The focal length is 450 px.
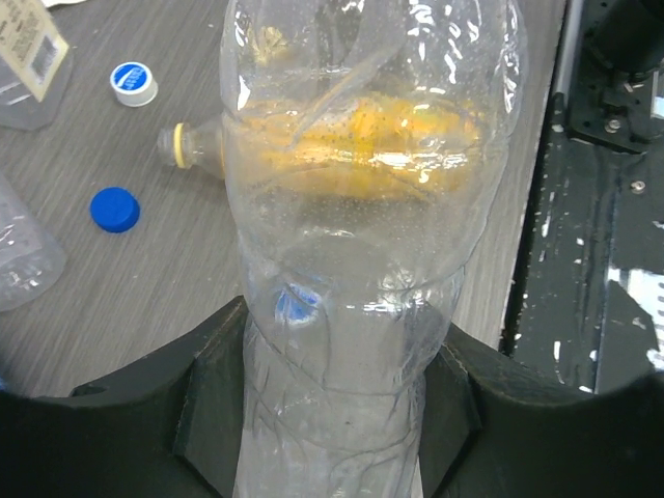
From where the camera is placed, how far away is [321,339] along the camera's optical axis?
8.5 centimetres

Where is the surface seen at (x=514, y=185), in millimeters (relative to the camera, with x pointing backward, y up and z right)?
(-355, 51, 145)

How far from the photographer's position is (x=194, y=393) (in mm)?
88

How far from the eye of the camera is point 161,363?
8.9 cm

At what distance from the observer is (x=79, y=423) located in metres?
0.05

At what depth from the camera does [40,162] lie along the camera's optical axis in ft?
1.05

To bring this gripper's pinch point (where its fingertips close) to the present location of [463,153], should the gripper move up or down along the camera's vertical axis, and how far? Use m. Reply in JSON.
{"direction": "up", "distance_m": 0.035}

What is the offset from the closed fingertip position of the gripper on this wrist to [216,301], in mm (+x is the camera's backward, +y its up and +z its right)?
(-153, -17, -76)

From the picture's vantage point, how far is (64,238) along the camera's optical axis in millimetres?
306

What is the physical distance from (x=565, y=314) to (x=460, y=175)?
294mm

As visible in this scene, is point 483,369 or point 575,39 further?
point 575,39

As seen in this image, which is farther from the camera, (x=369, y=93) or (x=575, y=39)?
(x=575, y=39)

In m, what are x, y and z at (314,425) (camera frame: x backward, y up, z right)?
(-0.096, -0.038, -0.004)

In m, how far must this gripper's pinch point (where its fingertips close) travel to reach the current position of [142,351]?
0.19

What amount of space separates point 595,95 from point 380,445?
1.301 ft

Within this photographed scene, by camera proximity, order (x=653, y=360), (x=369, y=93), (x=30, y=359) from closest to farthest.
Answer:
(x=369, y=93) → (x=30, y=359) → (x=653, y=360)

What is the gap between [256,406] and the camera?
0.10 meters

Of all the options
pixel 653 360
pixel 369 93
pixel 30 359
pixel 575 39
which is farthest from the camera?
pixel 575 39

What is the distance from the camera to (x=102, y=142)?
1.085ft

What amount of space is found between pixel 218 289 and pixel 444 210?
0.818 ft

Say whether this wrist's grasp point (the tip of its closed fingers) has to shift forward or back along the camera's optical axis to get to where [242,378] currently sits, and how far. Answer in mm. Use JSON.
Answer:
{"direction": "back", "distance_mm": 19}

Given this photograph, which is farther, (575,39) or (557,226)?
(575,39)

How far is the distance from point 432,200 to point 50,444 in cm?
6.3

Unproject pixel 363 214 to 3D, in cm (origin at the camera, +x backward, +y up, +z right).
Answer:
(-7.7, 0.6, 0.5)

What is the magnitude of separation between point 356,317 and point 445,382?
0.03 m

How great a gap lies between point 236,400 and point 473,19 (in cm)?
10.5

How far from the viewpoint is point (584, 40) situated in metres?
0.40
